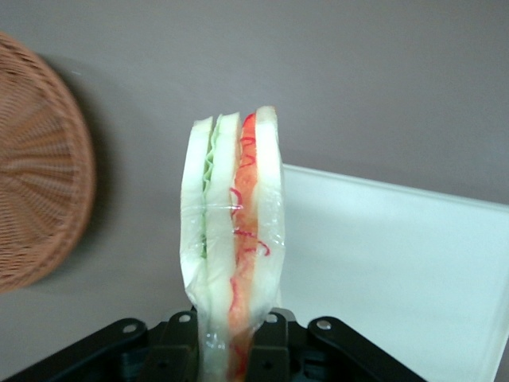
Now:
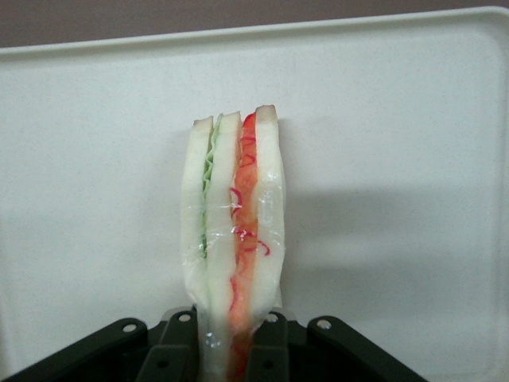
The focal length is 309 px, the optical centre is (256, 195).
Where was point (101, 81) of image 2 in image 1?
[326, 188]
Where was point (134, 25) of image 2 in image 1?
[352, 166]
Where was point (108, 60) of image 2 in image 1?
[334, 179]
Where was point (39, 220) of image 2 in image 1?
hidden
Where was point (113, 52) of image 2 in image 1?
[338, 176]
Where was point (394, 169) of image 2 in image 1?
[457, 270]
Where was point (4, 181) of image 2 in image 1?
hidden
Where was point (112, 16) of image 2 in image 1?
[343, 159]
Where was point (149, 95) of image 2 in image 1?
[349, 202]
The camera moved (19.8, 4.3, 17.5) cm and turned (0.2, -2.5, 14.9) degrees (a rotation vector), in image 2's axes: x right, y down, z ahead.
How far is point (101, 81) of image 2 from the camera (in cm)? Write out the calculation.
Match in image 1: (326, 188)
Lens distortion: small
With the camera's turn undone = (326, 188) rotated by (-0.2, 2.5, -14.9) degrees = (336, 169)
Parallax in x = 336 - 101 = 235 px
Pixels from centre = 336 - 256 = 80 px
Depth = (focal length * move right - pixels from centre * move ahead) / parallax = (309 * 19.8 - 80 * 17.5) / 235 = (6118.2 - 1400) / 235 = 4718.2 / 235 = 20.1 cm
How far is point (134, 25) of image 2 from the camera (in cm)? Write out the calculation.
Match in image 1: (352, 166)
Lens distortion: small
With the camera's turn undone = (352, 166) rotated by (-0.2, 2.5, -14.9) degrees = (356, 141)
Parallax in x = 356 - 134 = 222 px
Pixels from centre = 356 - 256 = 100 px
Depth = (focal length * move right - pixels from centre * move ahead) / parallax = (309 * 19.8 - 100 * 17.5) / 222 = (6118.2 - 1750) / 222 = 4368.2 / 222 = 19.7 cm
